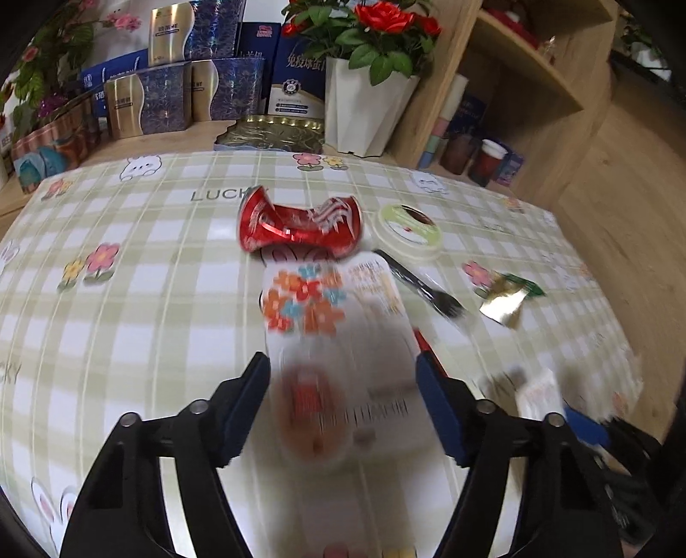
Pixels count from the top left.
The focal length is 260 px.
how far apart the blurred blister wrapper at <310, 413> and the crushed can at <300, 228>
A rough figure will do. about 129 millimetres
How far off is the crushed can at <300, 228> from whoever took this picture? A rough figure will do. about 190 millimetres
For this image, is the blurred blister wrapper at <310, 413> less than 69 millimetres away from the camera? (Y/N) N
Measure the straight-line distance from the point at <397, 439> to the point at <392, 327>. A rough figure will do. about 83 millimetres
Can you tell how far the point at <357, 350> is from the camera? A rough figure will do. about 182 millimetres
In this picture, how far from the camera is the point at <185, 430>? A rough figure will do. about 59 millimetres
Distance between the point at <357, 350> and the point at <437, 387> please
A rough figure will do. about 97 millimetres
